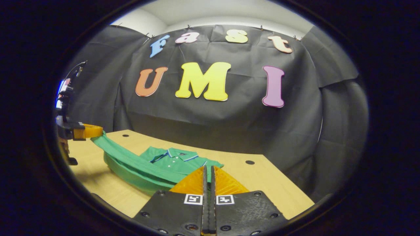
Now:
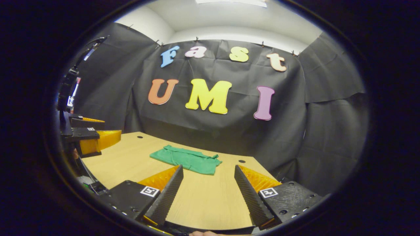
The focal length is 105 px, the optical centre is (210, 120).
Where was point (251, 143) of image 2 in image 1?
[261, 137]
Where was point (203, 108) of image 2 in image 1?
[197, 95]
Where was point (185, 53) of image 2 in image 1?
[176, 40]
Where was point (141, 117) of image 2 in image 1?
[129, 113]
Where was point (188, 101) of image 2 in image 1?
[179, 88]
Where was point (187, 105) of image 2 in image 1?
[177, 94]
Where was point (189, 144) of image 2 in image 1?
[183, 141]
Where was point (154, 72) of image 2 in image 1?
[142, 63]
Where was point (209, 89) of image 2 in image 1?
[203, 72]
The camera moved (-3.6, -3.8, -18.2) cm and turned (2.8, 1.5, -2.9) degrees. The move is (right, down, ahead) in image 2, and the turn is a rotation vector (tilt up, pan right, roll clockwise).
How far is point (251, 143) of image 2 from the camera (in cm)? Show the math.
Match in image 1: (261, 137)
Lens distortion: too large to triangulate
Depth by eye ~ 76.6 cm
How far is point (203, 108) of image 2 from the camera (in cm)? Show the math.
Match in image 1: (197, 95)
Lens distortion: too large to triangulate
Depth by eye ~ 81.3 cm
